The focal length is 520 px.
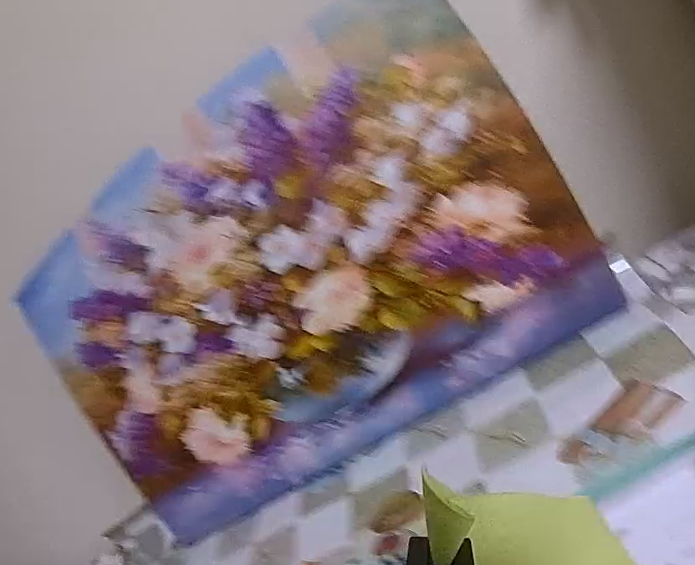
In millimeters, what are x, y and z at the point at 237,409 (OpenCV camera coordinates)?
(-118, 129, 525)

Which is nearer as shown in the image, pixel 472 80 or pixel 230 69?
pixel 472 80

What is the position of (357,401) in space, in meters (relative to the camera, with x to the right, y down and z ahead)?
(0.009, 0.117, 0.496)

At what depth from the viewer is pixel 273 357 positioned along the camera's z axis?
50.8cm

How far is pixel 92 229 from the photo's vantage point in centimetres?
53.1

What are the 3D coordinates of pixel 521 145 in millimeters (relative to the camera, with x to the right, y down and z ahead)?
(149, -130, 436)

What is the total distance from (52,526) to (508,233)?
87.8 centimetres

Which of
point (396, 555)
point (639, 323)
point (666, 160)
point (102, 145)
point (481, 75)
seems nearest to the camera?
point (396, 555)

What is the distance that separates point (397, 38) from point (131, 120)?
29.4cm

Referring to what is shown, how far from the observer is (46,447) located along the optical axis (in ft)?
2.262

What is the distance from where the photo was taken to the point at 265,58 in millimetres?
470

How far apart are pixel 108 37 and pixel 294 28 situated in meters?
0.229

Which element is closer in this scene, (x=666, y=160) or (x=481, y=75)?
(x=481, y=75)

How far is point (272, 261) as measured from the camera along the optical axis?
19.48 inches

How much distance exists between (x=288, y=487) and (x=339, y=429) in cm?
9.6

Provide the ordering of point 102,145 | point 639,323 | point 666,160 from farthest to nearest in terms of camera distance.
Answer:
point 102,145
point 666,160
point 639,323

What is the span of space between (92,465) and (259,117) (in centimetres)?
56.2

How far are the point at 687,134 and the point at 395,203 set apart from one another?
33.9 cm

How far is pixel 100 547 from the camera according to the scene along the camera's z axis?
29.23 inches

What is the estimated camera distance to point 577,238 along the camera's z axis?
43.6 cm

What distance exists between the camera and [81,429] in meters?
0.670

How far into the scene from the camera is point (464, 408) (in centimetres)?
45.8

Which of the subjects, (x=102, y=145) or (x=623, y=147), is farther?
(x=102, y=145)
